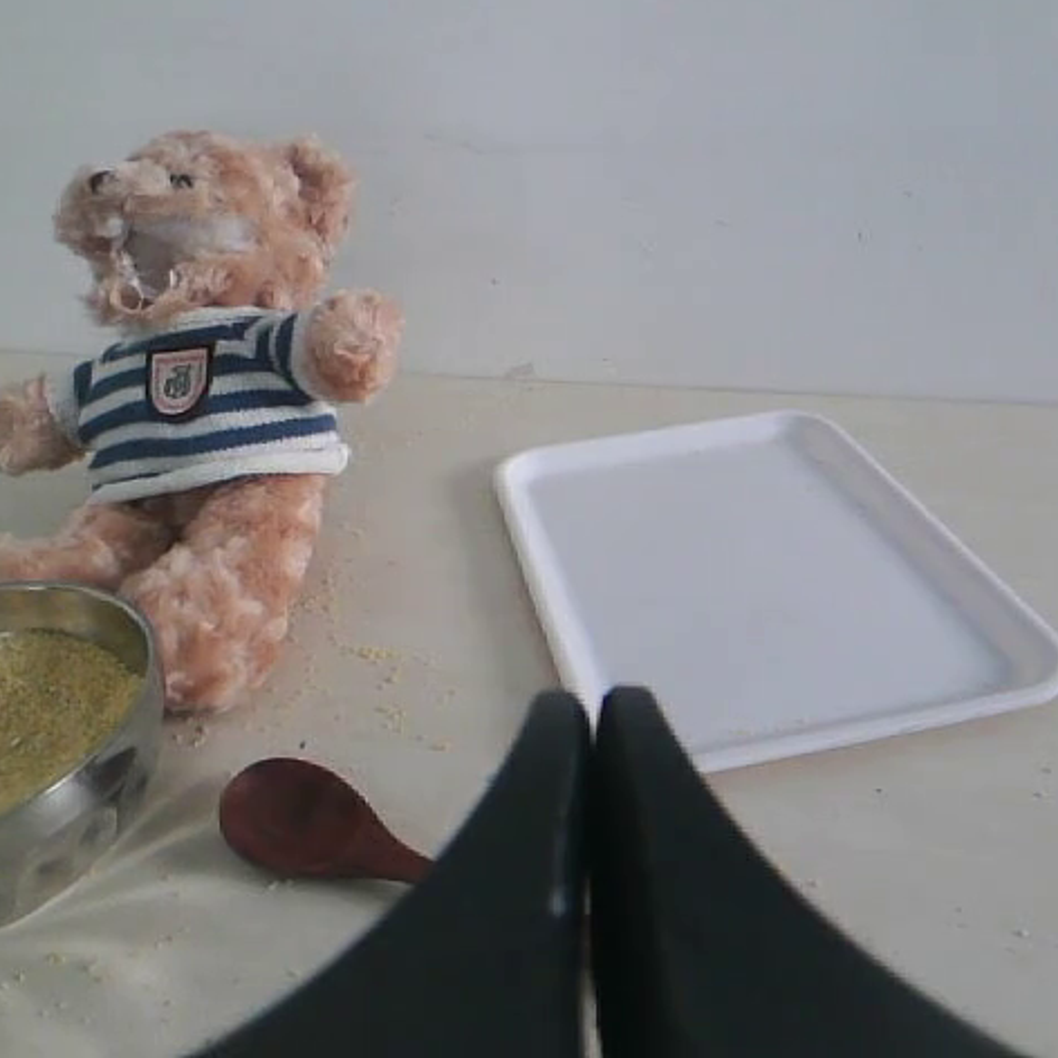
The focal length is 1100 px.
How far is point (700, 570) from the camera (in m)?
0.516
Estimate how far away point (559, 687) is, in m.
0.446
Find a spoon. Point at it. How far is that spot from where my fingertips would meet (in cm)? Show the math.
Where the fingertips would meet: pixel (593, 766), depth: about 12.0 cm
Spoon: pixel (297, 821), depth: about 37.5 cm
Forward = object depth - fingertip depth = 37.5 - 12.0 = 25.5 cm
Right of the fingertips: about -10.1 cm
Down from the fingertips: about 8.6 cm
Straight-line distance = sqrt(forward^2 + right^2 + down^2) = sqrt(25.5^2 + (-10.1)^2 + 8.6^2) = 28.7 cm
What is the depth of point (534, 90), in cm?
62.6
